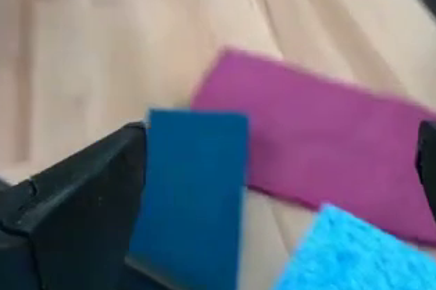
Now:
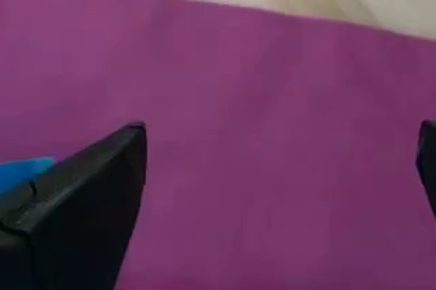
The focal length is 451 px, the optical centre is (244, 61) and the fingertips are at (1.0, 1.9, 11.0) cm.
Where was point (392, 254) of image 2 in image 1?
[418, 205]
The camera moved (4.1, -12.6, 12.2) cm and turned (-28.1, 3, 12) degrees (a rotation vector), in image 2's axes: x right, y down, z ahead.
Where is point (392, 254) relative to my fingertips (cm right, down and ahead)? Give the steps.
Same point in image 1: (418, 205)
Lens distortion: small
With the camera's turn undone = (418, 205) rotated by (28.1, -3, -12) degrees = (391, -56)
Disparity in y = -56 - 254 = -310 px
Pixels from centre = -56 - 61 = -117 px
Depth = (focal length * move down - pixels from centre * move ahead) / disparity = (451 * (-12.6) - (-117) * 12.2) / (-310) = (-5682.6 - (-1427.4)) / (-310) = -4255.2 / (-310) = 13.7 cm
Right of the camera = (x - centre x) * depth / focal length = (392 - 244) * 13.7 / 451 = 4.5 cm
Down from the camera = (y - centre y) * depth / focal length = (254 - 61) * 13.7 / 451 = 5.9 cm
From the fingertips = (right, down, depth) - fingertips = (4.5, 5.9, 13.7) - (1.0, 1.9, 11.0) = (3.5, 4.0, 2.7) cm
Between the fingers? no
